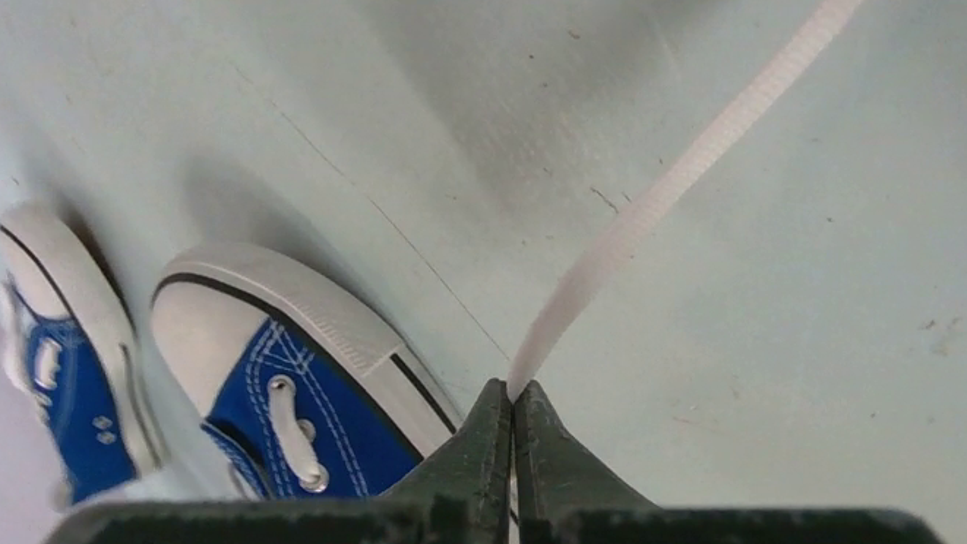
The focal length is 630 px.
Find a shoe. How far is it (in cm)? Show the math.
Location: (69, 348)
Endpoints: (6, 371), (129, 323)
Apparent size = √((129 - 6)² + (371 - 323)²) = 132 px
Real size ≈ 8.1 cm
Depth = focal length × real size / apparent size = 630 × 8.1 / 132 = 38.7 cm
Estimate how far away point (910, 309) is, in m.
0.12
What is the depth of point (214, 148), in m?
0.25
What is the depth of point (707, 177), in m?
0.14
